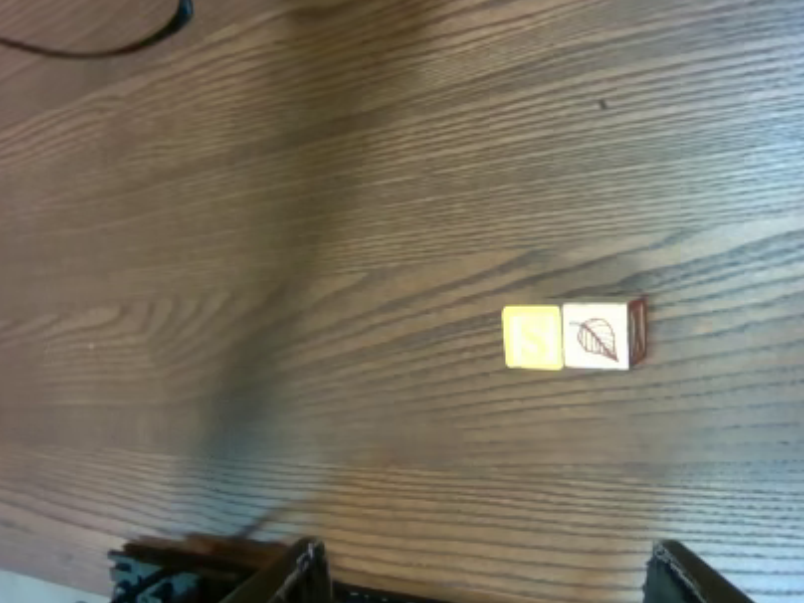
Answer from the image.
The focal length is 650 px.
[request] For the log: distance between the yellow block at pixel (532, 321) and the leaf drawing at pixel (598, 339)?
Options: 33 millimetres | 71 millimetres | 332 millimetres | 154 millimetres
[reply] 33 millimetres
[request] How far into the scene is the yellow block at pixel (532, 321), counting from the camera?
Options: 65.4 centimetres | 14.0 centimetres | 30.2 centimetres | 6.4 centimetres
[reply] 30.2 centimetres
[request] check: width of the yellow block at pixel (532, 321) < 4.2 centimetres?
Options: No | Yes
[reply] Yes
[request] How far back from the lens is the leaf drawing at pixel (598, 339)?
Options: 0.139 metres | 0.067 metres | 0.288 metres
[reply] 0.288 metres
